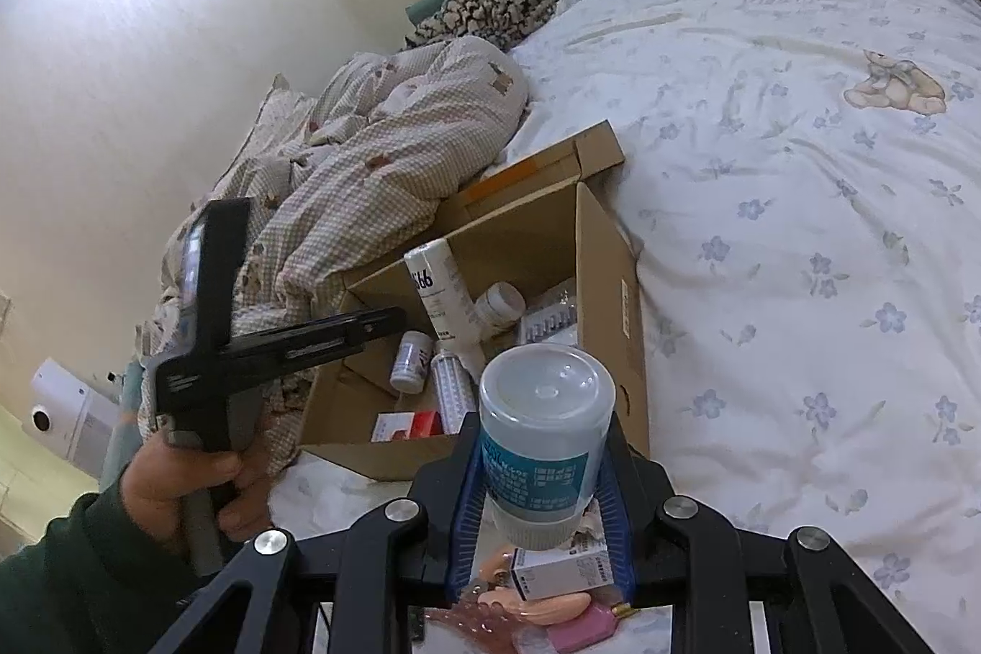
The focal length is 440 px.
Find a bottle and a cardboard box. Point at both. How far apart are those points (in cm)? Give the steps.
Bottle: at (545, 396), depth: about 9.5 cm
Cardboard box: at (550, 237), depth: about 36.1 cm
Offset in the image plane: about 7.7 cm
Depth offset = 36.1 - 9.5 = 26.6 cm
Distance = sqrt(offset in the image plane^2 + depth offset^2) = sqrt(7.7^2 + 26.6^2) = 27.7 cm
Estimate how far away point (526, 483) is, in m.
0.095
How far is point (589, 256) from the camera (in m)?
0.285
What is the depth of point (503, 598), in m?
0.248
